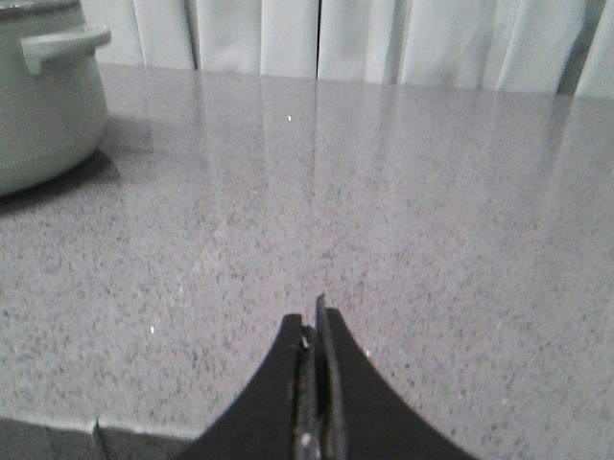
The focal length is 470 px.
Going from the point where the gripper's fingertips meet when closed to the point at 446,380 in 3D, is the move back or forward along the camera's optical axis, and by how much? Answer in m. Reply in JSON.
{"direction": "forward", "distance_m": 0.115}

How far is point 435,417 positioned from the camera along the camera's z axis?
213 mm

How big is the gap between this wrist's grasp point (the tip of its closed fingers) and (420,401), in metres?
0.127

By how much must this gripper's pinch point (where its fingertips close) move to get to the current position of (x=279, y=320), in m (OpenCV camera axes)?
(-0.017, 0.025, 0.148)

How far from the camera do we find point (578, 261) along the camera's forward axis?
1.063 feet

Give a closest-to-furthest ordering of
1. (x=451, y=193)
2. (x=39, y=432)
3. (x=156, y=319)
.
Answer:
(x=39, y=432)
(x=156, y=319)
(x=451, y=193)

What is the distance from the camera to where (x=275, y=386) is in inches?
3.16

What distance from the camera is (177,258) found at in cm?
31.4

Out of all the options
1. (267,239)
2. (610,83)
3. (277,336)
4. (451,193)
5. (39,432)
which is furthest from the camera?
(610,83)

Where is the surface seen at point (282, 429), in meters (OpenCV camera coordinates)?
(-0.003, 0.030, 0.068)

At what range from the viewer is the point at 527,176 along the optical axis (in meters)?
0.444

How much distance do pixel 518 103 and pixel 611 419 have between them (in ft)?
1.732

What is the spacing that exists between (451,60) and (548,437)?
1.989ft

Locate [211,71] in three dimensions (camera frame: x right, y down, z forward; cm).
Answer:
(-14.9, -23.9, 76.6)

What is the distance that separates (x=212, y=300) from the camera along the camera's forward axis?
278 mm

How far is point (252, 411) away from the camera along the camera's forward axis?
73mm

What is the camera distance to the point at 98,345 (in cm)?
24.5

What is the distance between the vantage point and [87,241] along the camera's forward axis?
0.328 metres

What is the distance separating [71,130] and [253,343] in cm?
24.4

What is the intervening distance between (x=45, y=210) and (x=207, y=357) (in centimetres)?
20.7

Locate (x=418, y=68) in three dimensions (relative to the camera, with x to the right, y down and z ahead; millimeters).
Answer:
(173, -227, 717)

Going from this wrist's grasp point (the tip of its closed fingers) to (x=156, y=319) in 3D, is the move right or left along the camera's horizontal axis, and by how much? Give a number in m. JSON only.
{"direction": "left", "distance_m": 0.084}

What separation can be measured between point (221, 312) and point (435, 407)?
123 millimetres

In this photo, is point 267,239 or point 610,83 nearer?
point 267,239

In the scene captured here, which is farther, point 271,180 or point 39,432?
point 271,180

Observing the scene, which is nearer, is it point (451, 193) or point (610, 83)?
point (451, 193)

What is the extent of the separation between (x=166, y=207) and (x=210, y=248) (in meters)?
0.072
